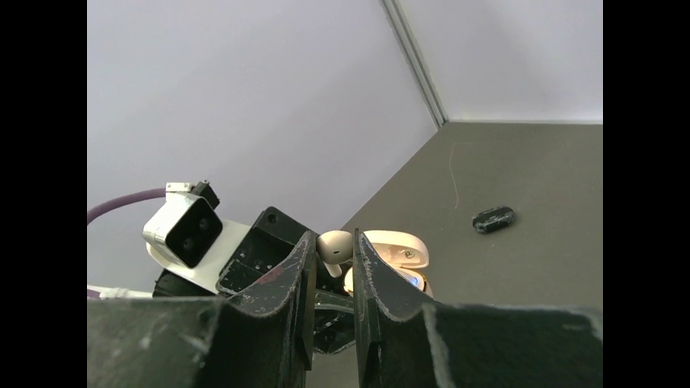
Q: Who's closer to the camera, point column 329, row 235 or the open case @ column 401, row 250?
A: point column 329, row 235
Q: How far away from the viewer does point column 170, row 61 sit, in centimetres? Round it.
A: 57 cm
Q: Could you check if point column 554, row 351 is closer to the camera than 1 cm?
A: no
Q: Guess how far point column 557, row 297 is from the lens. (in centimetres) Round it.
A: 40 cm
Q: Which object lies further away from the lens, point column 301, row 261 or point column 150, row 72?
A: point column 150, row 72
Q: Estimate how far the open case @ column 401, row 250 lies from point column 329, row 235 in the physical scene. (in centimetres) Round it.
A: 6 cm
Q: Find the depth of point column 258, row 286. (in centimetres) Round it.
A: 9 cm
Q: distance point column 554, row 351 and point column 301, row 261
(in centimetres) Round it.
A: 8 cm
